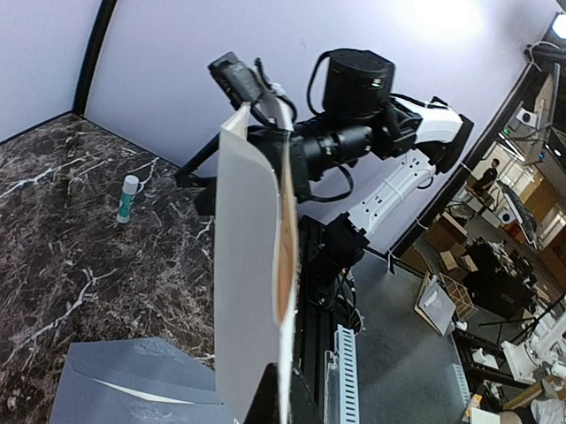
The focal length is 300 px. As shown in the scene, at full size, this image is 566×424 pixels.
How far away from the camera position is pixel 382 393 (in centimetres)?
45.8

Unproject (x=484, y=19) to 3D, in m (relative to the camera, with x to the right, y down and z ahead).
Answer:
(0.491, -0.456, 0.495)

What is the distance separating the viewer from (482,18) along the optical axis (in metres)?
0.494

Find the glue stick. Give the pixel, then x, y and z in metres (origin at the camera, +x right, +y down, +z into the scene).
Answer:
[128,197], at (-0.242, -0.026, 0.461)

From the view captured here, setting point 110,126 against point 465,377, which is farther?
point 110,126

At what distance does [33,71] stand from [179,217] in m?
0.486

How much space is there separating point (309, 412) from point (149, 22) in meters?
0.819

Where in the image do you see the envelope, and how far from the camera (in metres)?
(114, 389), 0.280 metres

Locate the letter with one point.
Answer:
(252, 266)

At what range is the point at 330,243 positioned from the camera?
57.7cm

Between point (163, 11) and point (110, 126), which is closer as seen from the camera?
point (163, 11)

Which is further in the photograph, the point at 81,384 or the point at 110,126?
the point at 110,126

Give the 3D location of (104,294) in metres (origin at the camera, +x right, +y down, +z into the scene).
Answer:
(-0.241, 0.115, 0.372)

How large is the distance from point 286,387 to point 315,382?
1.400 feet

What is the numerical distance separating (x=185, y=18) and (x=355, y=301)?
2.485 ft

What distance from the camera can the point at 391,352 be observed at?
1.821 ft

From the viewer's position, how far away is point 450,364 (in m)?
0.609

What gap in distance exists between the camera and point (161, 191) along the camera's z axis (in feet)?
2.014

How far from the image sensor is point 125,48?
0.642 metres

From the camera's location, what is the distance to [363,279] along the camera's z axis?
0.718 m
